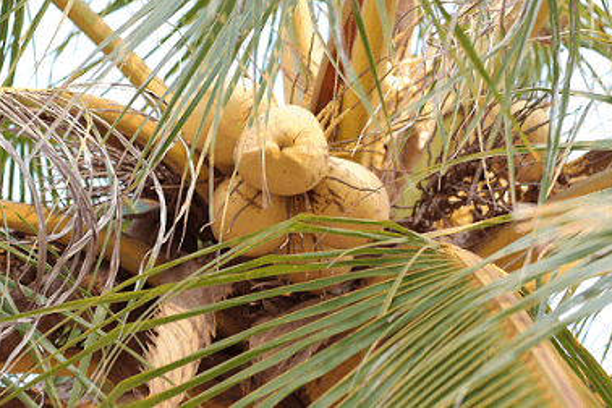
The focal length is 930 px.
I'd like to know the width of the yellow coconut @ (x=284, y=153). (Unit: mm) 182 millimetres
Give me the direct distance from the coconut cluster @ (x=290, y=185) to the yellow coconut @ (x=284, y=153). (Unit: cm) 7.6 centimetres
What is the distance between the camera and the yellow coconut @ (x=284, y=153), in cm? 179.2 centimetres
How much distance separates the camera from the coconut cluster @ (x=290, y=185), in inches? 72.2 inches
